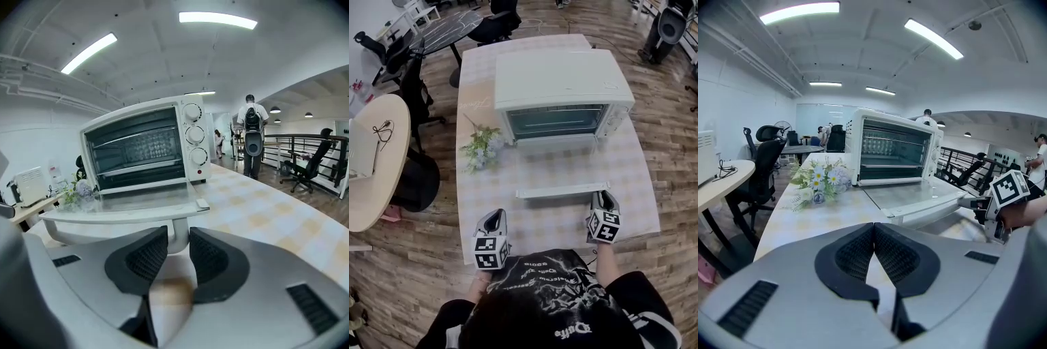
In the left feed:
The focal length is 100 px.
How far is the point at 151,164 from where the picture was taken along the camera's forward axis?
0.32 metres

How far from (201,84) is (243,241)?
5749mm

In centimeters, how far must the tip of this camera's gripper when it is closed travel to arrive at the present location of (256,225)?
15.4

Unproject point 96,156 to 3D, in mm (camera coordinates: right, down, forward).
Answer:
(-277, -64, 318)

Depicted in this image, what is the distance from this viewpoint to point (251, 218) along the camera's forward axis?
0.16 metres

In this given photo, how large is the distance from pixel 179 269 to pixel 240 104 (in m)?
5.58

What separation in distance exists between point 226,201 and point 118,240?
23.8 centimetres

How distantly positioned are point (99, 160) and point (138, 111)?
23.2 centimetres

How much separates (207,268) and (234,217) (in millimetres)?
142

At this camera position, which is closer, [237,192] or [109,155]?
[237,192]

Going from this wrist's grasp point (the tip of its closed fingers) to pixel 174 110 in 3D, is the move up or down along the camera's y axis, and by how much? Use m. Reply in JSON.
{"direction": "up", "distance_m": 0.227}

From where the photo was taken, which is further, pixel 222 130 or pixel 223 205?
pixel 222 130

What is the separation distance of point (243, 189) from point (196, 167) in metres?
0.16

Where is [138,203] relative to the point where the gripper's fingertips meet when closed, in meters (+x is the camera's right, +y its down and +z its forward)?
(-0.104, 0.031, 0.186)

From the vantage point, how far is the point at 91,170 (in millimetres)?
294

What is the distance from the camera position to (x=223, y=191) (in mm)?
282

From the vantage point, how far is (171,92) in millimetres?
4182

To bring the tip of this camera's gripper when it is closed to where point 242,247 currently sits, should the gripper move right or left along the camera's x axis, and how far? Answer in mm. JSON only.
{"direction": "right", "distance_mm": 49}

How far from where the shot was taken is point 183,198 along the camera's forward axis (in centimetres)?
28.1

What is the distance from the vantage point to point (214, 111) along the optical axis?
4.39 metres

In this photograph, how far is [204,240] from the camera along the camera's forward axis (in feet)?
0.24

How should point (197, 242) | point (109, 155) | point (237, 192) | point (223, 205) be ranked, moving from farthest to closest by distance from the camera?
point (109, 155)
point (237, 192)
point (223, 205)
point (197, 242)

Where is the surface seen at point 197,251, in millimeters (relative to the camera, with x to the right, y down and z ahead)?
(21, 74, 83)

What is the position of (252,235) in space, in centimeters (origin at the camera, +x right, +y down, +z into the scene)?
(12.5, 9.8, 12.6)

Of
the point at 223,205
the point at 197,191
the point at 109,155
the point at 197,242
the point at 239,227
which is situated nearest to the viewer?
the point at 197,242

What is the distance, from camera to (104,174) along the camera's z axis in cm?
32.1
